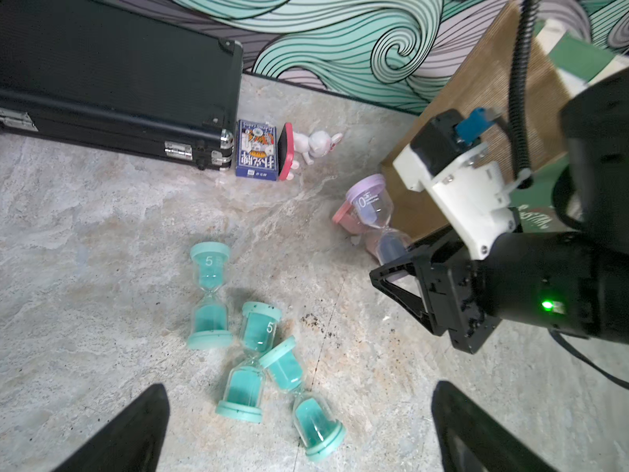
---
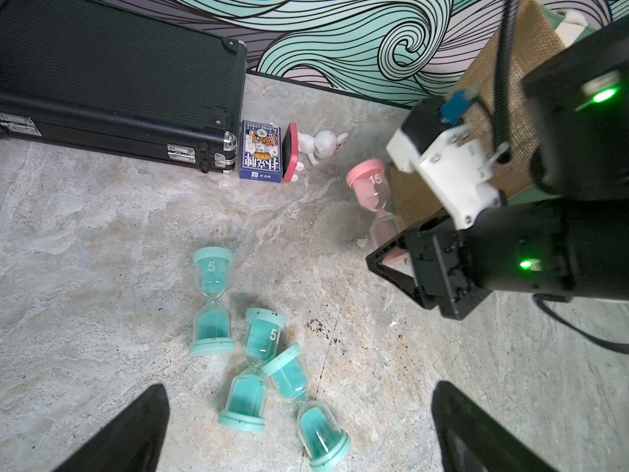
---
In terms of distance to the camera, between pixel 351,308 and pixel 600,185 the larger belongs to pixel 351,308.
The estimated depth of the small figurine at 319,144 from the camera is 399mm.
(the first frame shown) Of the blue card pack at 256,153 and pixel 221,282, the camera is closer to pixel 221,282.
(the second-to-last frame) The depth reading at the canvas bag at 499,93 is 296mm.
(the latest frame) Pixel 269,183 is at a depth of 384mm.
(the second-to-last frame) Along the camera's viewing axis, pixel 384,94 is 600mm out.
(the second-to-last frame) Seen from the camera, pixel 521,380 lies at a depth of 390mm.
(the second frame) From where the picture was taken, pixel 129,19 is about 354mm away.
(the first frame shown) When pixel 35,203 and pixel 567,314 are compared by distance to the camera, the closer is pixel 567,314.
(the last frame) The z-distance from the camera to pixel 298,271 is 339mm.
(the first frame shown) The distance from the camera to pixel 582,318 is 146mm.
